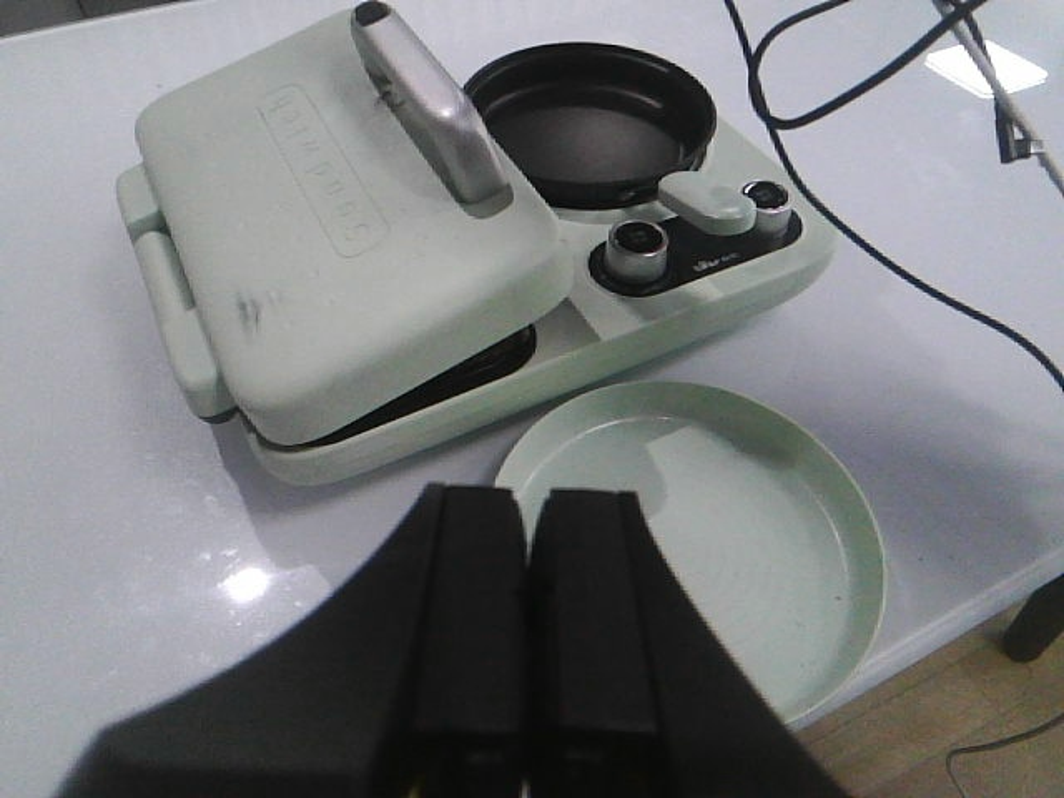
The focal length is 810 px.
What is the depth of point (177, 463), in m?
0.43
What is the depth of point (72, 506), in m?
0.42
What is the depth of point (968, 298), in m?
0.52
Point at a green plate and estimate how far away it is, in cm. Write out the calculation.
Location: (762, 524)
Edge pixels: (565, 404), (874, 635)
Apparent size = √((874 - 565)² + (635 - 404)²) = 386 px
Physical size ≈ 17.9 cm
Distance from the camera = focal length · physical size / apparent size = 810 · 17.9 / 386 = 37.6 cm
